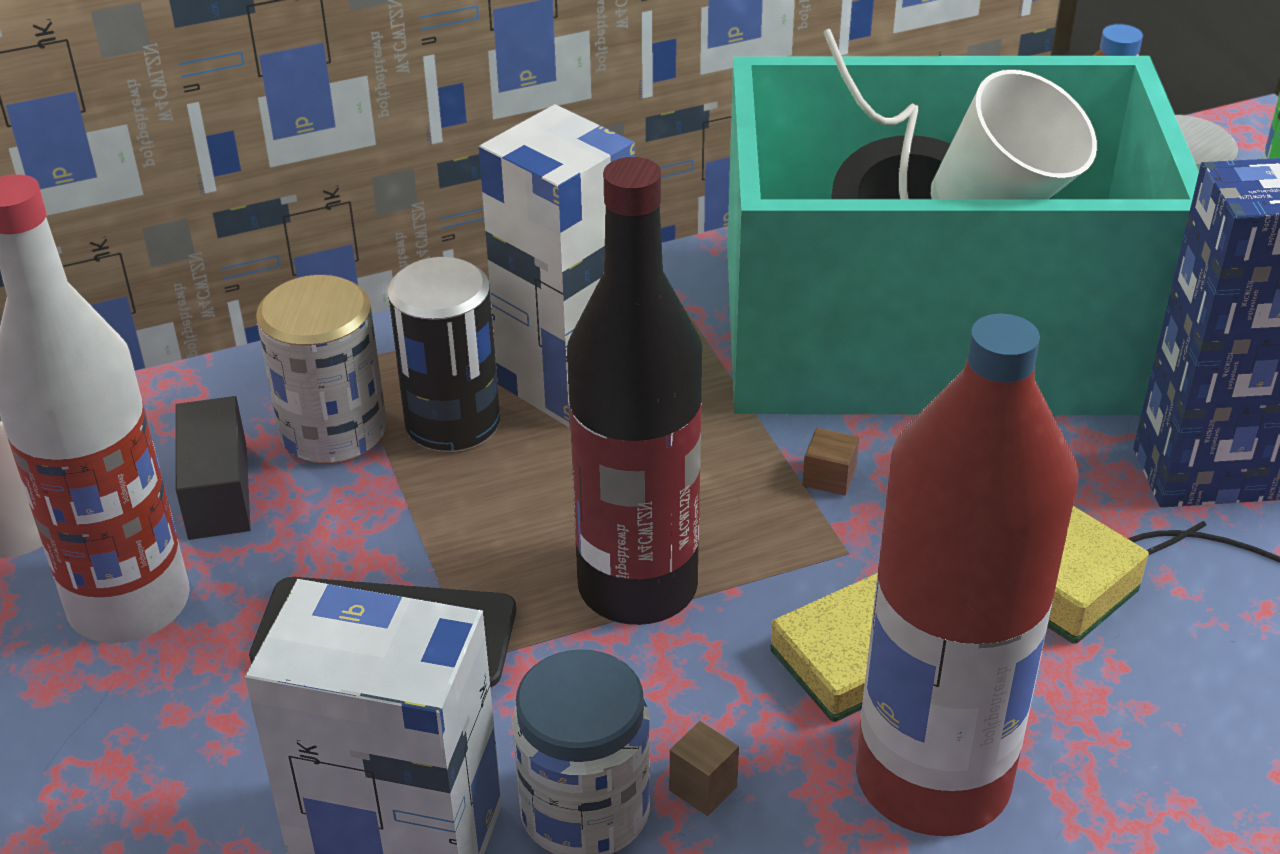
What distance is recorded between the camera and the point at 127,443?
97.1 cm

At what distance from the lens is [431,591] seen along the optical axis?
1.069m

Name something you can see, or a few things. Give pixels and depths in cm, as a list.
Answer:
- box (212, 468): 110.3 cm
- bottle (81, 440): 94.8 cm

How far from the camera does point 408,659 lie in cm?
82.9

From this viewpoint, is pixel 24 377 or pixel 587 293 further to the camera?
pixel 587 293

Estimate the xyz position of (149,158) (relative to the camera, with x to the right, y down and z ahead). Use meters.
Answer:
(-0.437, -0.239, 1.535)

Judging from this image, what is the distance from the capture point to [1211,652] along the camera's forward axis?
1.037 metres

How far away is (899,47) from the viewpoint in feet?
5.856

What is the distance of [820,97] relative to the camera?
1.255m

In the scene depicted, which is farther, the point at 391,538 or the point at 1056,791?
the point at 391,538

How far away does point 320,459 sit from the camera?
3.820 ft

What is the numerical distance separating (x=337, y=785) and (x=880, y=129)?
0.659 metres

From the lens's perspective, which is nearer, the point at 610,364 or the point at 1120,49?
the point at 610,364

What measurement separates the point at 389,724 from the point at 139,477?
0.870ft

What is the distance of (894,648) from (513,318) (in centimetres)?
41.9

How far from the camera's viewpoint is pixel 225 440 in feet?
3.685

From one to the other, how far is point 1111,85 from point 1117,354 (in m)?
0.213

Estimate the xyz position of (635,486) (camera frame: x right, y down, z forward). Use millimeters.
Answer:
(-3, 34, 982)
